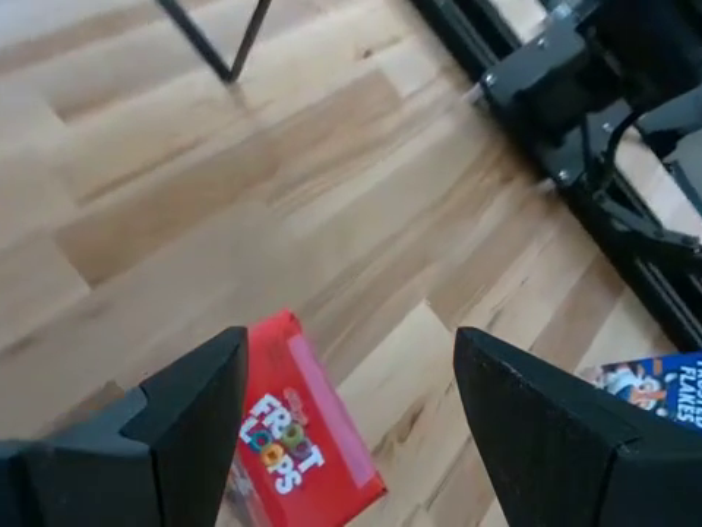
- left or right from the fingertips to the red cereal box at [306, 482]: left
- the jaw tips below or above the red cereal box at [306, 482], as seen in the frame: above
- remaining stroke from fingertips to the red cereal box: 21 mm
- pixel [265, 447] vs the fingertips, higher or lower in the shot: lower
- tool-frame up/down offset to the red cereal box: down: 60 mm
